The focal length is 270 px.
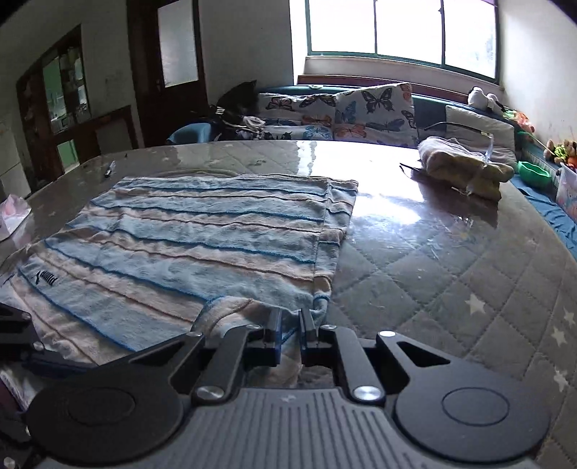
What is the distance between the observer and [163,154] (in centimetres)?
58.1

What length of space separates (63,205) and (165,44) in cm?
276.0

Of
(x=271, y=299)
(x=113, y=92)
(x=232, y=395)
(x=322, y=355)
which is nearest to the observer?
(x=232, y=395)

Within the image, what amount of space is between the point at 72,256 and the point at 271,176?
0.30 metres

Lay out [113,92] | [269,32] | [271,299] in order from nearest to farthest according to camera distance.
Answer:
[271,299] → [269,32] → [113,92]

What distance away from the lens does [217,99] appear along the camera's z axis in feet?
6.61

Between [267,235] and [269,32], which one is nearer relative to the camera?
[267,235]

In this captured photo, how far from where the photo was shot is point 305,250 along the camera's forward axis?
24.4 cm

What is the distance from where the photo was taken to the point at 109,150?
2.53 metres

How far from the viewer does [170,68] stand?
86.50 inches

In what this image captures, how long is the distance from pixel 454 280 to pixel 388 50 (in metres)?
2.86

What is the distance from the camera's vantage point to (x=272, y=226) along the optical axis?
10.97 inches

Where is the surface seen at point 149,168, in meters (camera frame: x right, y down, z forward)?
(-0.298, -0.175, 0.506)

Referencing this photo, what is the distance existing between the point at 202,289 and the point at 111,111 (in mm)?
3030

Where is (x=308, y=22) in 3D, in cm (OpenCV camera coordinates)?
(21.4, -233.3, 200.8)

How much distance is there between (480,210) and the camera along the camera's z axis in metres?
0.31

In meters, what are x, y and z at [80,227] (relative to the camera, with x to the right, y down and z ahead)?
(-0.317, -0.035, 0.320)

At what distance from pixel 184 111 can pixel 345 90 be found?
1.60 metres

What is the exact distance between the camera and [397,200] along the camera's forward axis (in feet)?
1.08

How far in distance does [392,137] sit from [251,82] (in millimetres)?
1124

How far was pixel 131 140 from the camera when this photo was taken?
2.40 meters

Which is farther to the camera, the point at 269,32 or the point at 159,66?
the point at 159,66

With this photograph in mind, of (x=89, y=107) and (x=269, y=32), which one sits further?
(x=89, y=107)
